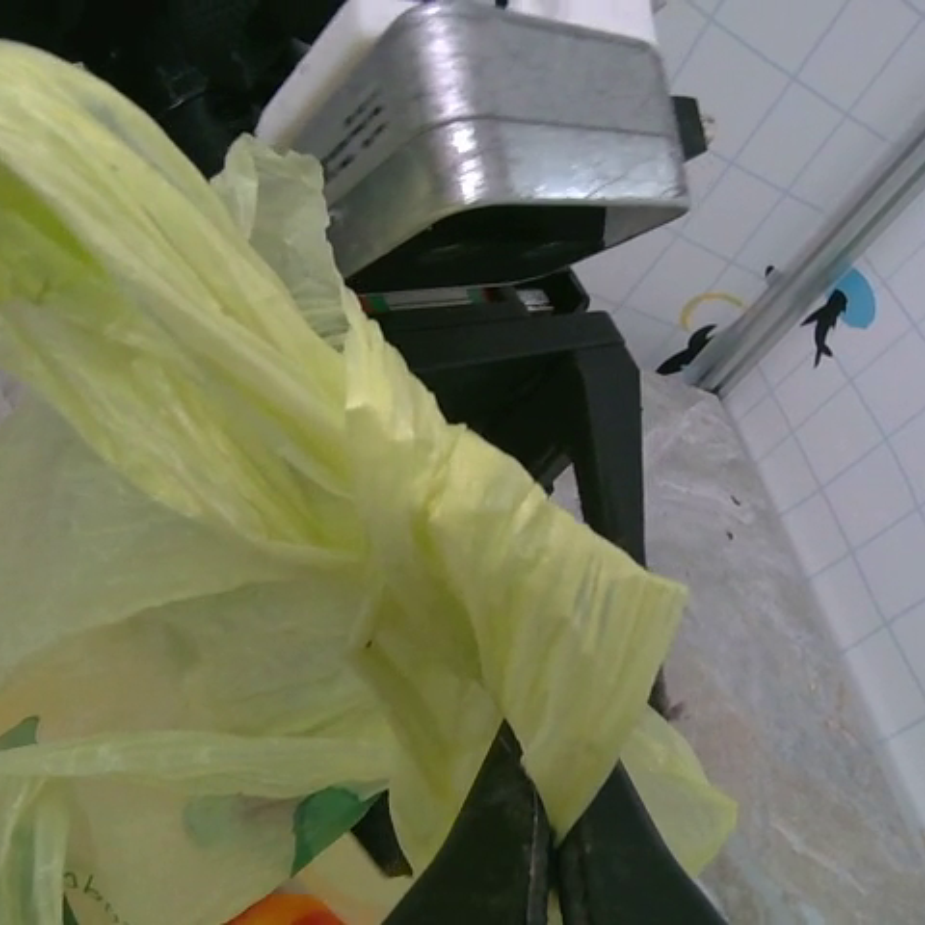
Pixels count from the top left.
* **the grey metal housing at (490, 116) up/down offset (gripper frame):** 0.071 metres up
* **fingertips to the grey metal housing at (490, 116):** 0.075 metres
